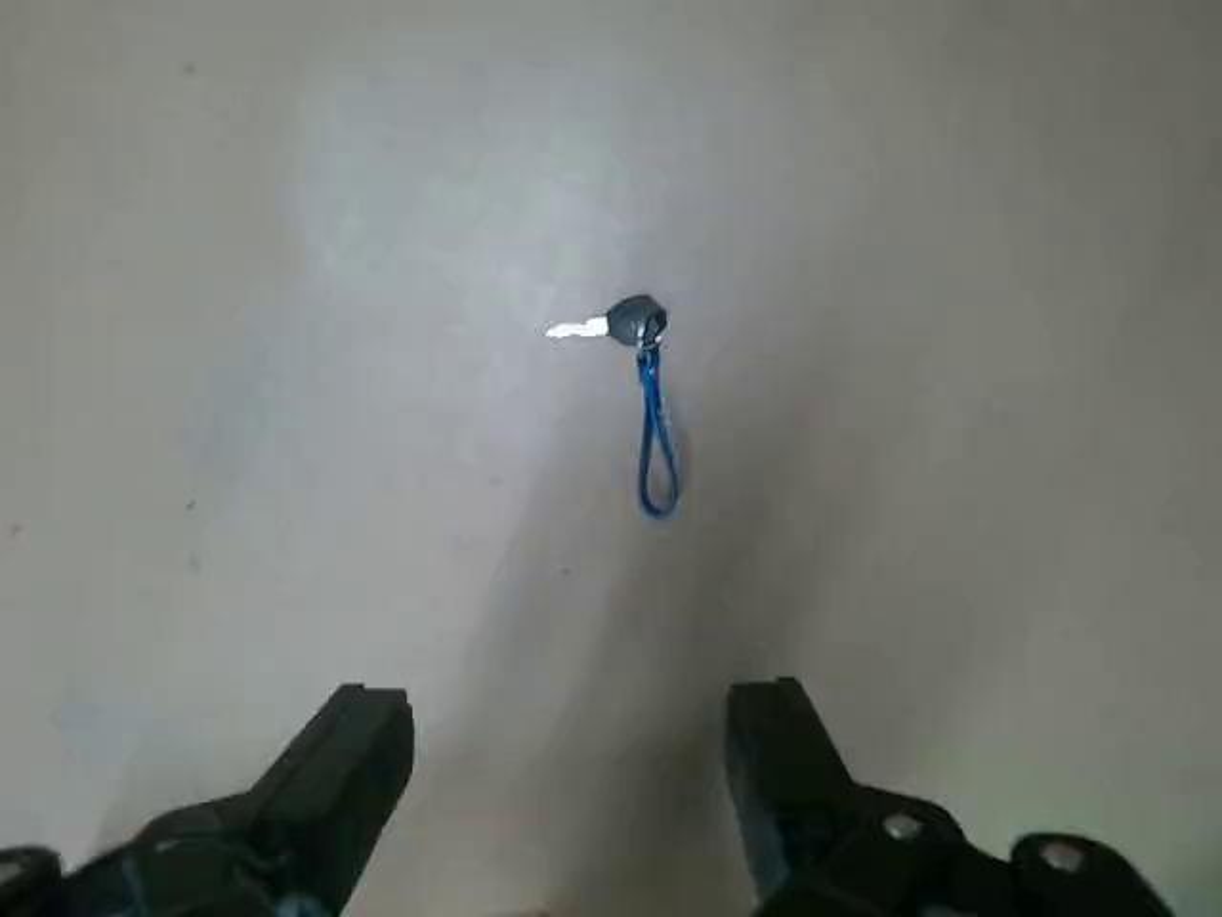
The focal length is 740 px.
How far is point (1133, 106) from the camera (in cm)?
40.8
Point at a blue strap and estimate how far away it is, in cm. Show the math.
Location: (646, 358)
Opposite edges: (656, 346), (659, 518)
Apparent span = √((659 − 656)² + (518 − 346)²) = 172 px
Real span ≈ 10.1 cm
Depth = focal length × real span ÷ apparent span = 740 × 10.1 ÷ 172 = 43.5 cm
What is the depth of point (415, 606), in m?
0.445
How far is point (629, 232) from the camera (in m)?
0.411
